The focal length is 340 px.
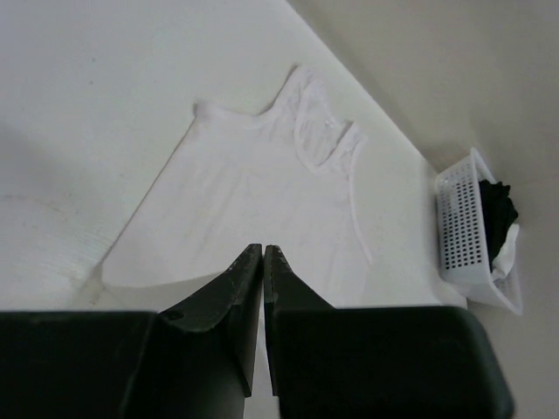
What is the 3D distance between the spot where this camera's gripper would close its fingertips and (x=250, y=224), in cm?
24.4

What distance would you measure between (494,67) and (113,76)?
66.9cm

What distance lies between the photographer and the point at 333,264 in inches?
19.11

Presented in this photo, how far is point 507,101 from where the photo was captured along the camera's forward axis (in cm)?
69.7

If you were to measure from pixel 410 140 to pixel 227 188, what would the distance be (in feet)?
1.963

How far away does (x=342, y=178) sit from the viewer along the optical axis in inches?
21.89

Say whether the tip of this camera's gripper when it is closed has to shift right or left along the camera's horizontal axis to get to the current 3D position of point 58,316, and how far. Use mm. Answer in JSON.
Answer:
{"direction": "left", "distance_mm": 17}

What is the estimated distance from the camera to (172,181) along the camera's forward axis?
33.6cm

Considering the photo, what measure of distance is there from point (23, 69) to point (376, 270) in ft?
1.698

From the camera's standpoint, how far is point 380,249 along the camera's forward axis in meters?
0.590

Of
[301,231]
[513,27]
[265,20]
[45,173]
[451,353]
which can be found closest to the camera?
[451,353]

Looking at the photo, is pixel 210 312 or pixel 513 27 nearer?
pixel 210 312

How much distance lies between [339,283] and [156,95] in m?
0.337

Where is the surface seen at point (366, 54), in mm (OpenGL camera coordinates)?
(183, 313, -663)

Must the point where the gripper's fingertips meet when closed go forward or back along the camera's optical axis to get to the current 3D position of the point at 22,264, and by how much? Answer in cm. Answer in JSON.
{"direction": "forward", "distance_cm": 8.7}

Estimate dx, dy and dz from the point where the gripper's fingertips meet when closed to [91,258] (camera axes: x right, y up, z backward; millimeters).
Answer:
(-140, -19, -119)

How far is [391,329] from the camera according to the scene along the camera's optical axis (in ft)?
0.107

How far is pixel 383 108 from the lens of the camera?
753 mm

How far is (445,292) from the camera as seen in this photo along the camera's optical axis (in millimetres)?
741

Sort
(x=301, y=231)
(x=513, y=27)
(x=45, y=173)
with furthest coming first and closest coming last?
(x=513, y=27) > (x=301, y=231) > (x=45, y=173)

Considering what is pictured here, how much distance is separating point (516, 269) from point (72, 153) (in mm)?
962

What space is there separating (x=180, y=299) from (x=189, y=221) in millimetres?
76

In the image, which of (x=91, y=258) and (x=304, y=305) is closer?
(x=304, y=305)

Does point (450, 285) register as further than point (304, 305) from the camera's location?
Yes

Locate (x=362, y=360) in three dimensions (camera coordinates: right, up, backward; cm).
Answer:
(0.8, -1.3, -3.1)

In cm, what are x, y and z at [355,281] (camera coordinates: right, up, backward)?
(12.4, -10.1, -51.3)

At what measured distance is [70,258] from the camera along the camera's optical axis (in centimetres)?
25.8
